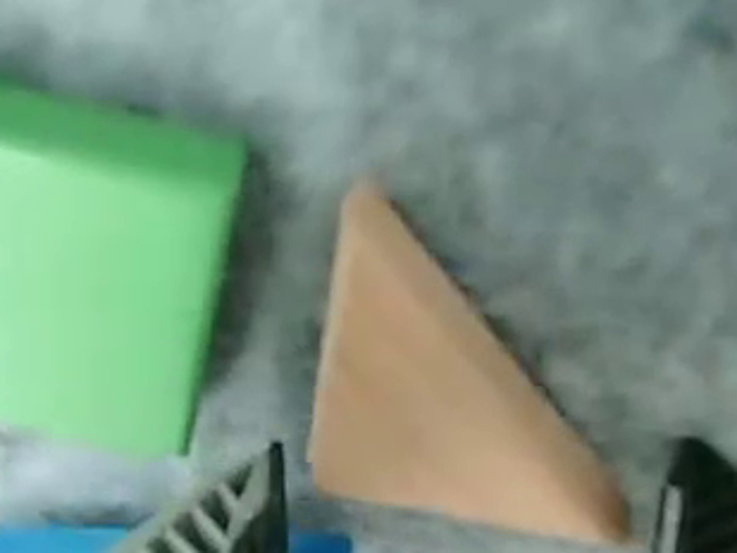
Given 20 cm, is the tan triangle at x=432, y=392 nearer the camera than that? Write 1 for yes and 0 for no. 1
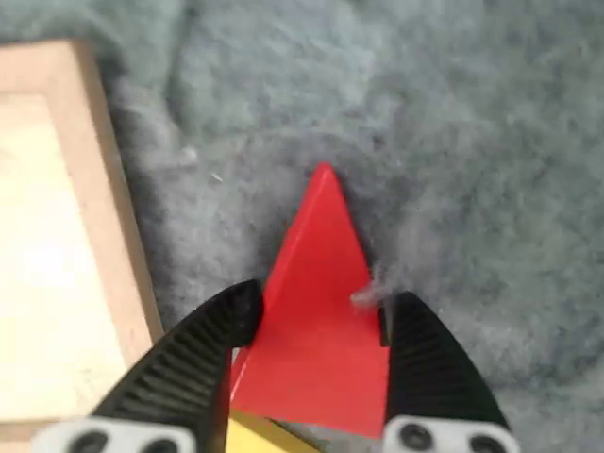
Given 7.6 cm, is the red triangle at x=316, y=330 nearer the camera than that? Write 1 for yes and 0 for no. 0
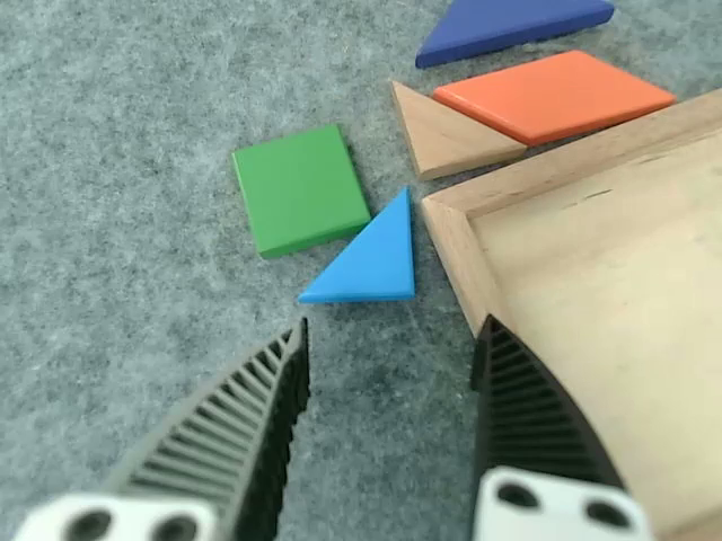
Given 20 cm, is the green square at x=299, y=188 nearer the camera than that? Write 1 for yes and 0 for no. 1
